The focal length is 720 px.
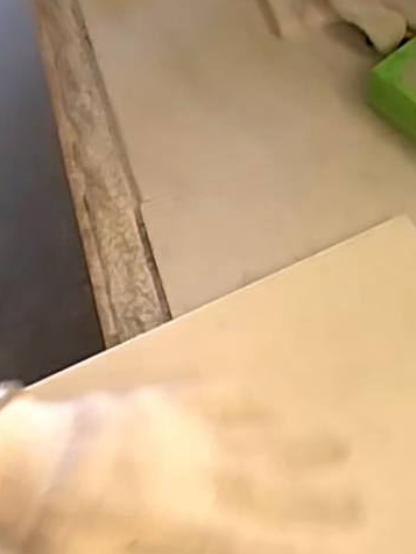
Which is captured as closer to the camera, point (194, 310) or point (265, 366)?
point (265, 366)

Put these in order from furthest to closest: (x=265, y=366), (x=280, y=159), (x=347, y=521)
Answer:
(x=280, y=159), (x=265, y=366), (x=347, y=521)

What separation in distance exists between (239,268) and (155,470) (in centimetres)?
18.8

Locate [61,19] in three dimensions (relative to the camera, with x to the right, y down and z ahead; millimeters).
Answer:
(-115, -199, 601)

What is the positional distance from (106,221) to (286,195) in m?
0.122

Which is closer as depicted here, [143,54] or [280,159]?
[280,159]

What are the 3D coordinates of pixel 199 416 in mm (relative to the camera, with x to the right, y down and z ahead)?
(-4, 64, 321)

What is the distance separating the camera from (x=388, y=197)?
1.533 ft

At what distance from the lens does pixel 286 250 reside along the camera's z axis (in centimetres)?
45.7

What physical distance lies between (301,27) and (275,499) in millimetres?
369

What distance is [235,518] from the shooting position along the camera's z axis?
291 millimetres

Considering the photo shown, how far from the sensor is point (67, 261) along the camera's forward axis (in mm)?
1461

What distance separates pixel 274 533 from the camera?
0.974ft

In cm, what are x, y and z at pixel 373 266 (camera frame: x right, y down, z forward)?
(9.8, -0.5, 42.9)

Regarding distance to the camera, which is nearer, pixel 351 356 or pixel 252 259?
pixel 351 356

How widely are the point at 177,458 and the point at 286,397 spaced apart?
0.068 m

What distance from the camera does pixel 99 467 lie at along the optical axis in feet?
0.926

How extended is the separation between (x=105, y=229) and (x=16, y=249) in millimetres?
1036

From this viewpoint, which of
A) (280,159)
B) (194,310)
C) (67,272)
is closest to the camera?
(194,310)

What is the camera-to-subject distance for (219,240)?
1.533 feet

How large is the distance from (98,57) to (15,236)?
0.965m

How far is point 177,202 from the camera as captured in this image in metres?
0.489

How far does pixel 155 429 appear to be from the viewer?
1.003 feet
